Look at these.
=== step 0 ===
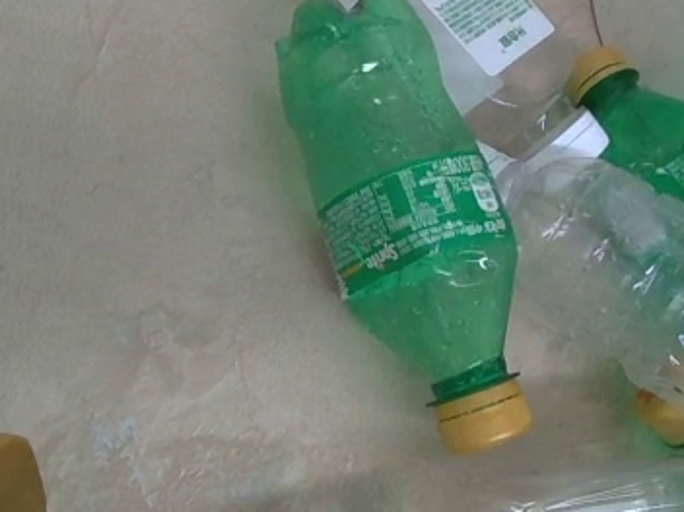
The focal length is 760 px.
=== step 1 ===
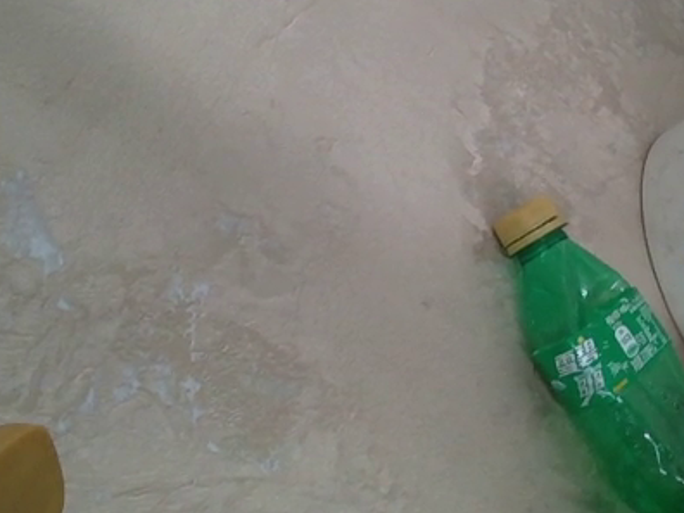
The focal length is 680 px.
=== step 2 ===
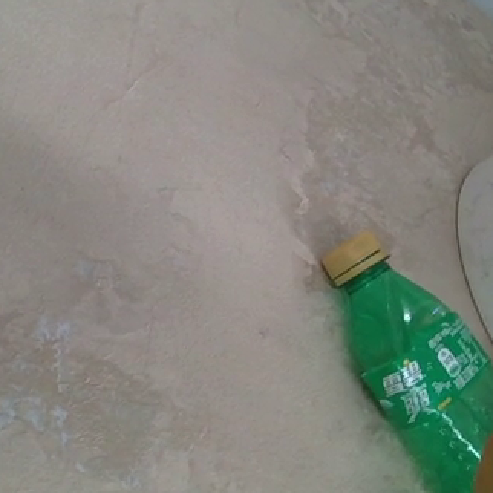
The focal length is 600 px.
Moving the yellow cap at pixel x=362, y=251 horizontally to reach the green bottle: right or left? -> Right
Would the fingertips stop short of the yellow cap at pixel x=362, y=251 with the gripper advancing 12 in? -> Nope
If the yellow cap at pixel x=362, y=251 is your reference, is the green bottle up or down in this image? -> Down
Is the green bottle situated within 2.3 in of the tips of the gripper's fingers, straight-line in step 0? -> Nope
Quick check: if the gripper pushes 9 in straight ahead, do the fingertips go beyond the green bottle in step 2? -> Yep
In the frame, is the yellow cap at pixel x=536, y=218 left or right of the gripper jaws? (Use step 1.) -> Right
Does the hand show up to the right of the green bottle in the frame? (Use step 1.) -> Nope
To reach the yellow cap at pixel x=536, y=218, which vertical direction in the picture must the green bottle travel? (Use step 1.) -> Up
